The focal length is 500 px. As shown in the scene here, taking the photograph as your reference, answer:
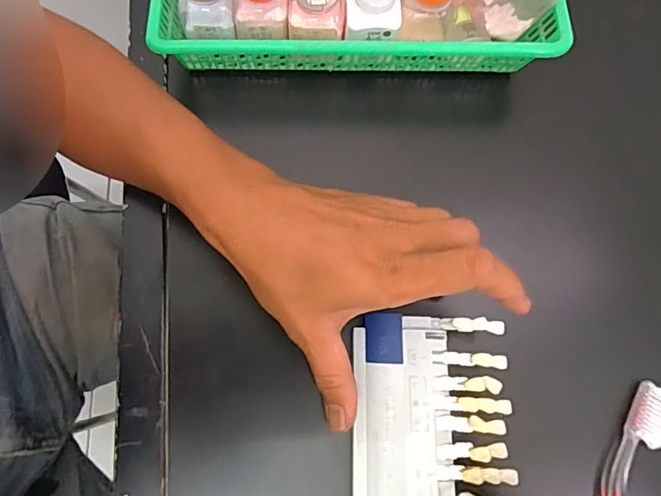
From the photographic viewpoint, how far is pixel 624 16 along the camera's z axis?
0.565 meters

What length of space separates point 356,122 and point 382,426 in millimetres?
260

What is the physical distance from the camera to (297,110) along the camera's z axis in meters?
0.437

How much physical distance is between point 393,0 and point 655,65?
0.414 m

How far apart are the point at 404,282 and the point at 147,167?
170 millimetres

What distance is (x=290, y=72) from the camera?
0.397 m

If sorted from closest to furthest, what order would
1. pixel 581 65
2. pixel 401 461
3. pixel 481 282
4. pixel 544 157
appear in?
1. pixel 481 282
2. pixel 401 461
3. pixel 581 65
4. pixel 544 157

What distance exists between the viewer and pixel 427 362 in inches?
13.13

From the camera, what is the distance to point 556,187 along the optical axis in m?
0.713

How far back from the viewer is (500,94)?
41.8cm

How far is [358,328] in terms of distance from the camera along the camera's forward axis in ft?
1.121

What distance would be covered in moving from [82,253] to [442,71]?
1.193 feet

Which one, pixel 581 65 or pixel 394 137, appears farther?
pixel 581 65

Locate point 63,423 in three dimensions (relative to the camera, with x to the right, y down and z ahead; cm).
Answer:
(-25.2, 16.3, 46.3)

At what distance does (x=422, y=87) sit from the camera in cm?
41.5

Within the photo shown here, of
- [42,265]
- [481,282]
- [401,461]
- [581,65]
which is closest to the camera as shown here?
[481,282]

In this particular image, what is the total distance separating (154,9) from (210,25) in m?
0.042

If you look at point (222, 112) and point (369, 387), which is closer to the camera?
point (369, 387)

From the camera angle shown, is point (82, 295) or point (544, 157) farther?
point (544, 157)

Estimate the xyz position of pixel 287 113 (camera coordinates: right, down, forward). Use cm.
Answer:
(-4.0, -12.4, 43.9)

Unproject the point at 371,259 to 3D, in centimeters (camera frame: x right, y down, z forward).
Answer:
(2.1, 0.5, 27.4)

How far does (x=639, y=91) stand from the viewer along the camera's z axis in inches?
24.16

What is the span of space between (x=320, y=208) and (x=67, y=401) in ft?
1.147
